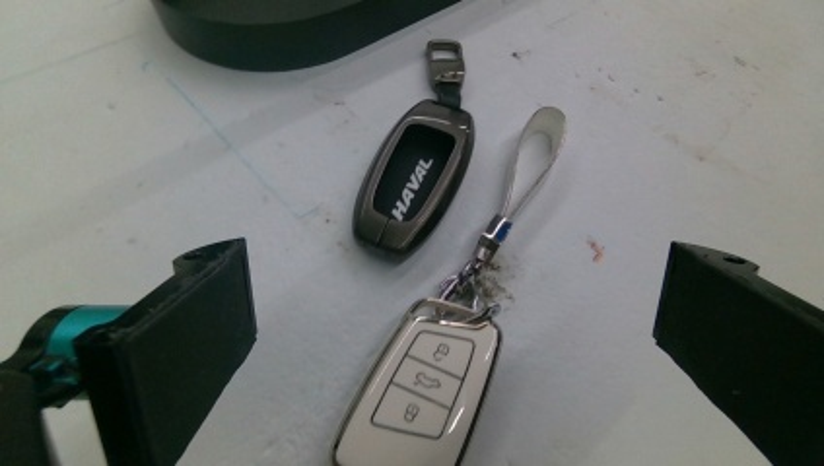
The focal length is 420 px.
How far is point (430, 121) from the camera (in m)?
0.202
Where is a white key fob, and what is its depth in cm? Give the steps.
Position in the image: (407, 426)
Edge pixels: (369, 374), (476, 414)
Size in pixels = sqrt((476 - 369)^2 + (414 - 374)^2) = 114 px
Physical size ≈ 3.8 cm
Depth = focal length * physical size / size in pixels = 420 * 3.8 / 114 = 14.0 cm
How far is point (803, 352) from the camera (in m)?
0.063
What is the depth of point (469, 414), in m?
0.137
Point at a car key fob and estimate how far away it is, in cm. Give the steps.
Position in the image: (412, 179)
Edge pixels: (390, 133), (466, 169)
Size in pixels = sqrt((466 - 390)^2 + (169 - 133)^2) = 84 px
Physical size ≈ 3.9 cm
Depth = focal length * physical size / size in pixels = 420 * 3.9 / 84 = 19.5 cm
